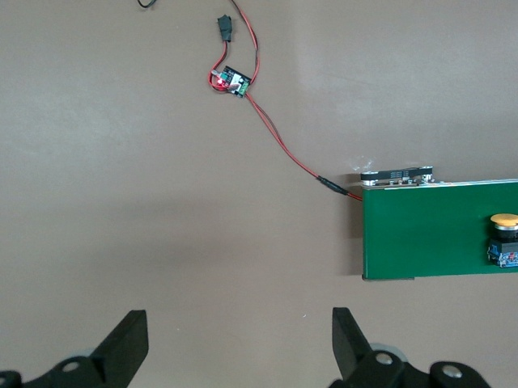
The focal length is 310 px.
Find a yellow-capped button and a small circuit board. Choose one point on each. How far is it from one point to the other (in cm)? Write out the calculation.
Yellow-capped button: pixel (504, 220), depth ≈ 46.9 cm
Small circuit board: pixel (236, 82), depth ≈ 52.0 cm
Difference across the image ≈ 46.6 cm
Depth difference = 52.0 - 46.9 = 5.1 cm
Distance = sqrt(difference across the image^2 + depth difference^2) = sqrt(46.6^2 + 5.1^2) = 46.9 cm
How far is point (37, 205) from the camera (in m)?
0.58
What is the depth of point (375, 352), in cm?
11.3
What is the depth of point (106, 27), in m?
0.52
